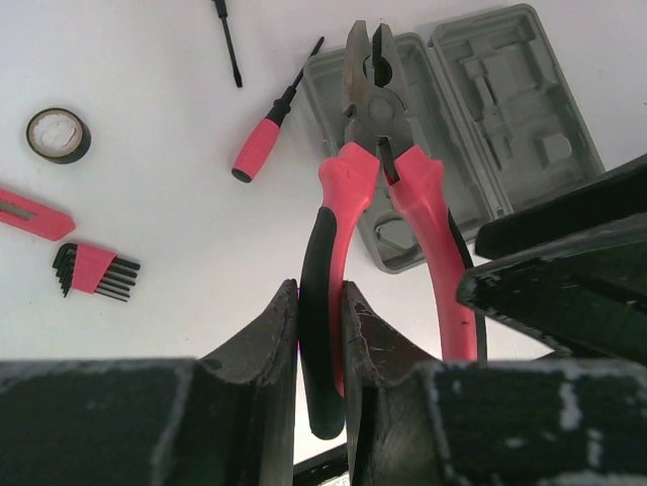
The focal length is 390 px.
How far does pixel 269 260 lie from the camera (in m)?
0.335

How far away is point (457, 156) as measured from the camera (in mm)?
364

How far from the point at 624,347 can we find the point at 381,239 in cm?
23.8

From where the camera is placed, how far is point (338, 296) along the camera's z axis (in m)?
0.135

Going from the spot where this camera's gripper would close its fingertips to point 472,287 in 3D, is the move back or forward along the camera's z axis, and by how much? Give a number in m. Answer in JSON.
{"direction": "back", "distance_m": 0.020}

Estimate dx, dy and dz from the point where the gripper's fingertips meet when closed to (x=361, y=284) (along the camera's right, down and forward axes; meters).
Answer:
(0.033, 0.017, 0.197)

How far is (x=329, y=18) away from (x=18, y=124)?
28.4cm

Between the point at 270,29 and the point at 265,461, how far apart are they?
382 mm

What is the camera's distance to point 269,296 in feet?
1.087

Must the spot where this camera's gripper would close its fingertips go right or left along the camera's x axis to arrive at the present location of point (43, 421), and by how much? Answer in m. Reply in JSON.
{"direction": "left", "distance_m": 0.020}

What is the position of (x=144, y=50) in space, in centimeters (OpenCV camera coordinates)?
(-15.9, -16.8, 33.9)

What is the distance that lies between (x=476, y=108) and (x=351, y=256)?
19.0 cm

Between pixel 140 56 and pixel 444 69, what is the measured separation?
274 mm

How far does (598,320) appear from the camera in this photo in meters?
0.114

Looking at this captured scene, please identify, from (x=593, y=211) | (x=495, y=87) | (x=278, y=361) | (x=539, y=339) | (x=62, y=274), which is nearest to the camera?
(x=278, y=361)

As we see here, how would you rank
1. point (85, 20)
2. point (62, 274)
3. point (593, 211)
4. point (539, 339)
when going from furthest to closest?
point (85, 20) → point (62, 274) → point (593, 211) → point (539, 339)

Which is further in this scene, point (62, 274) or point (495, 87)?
point (495, 87)

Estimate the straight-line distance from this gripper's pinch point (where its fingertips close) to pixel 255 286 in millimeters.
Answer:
191

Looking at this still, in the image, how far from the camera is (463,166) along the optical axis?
1.190 ft

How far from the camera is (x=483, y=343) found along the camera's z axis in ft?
0.485

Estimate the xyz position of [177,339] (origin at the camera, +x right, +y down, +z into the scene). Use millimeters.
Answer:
(-119, 77, 314)

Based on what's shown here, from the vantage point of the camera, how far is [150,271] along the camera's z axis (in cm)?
31.7

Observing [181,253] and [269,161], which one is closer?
[181,253]

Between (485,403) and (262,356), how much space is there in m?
0.055

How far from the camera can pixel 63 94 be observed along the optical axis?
322 mm

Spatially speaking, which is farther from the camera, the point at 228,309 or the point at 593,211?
the point at 228,309

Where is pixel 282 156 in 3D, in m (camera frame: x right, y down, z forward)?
(-0.039, -0.077, 0.349)
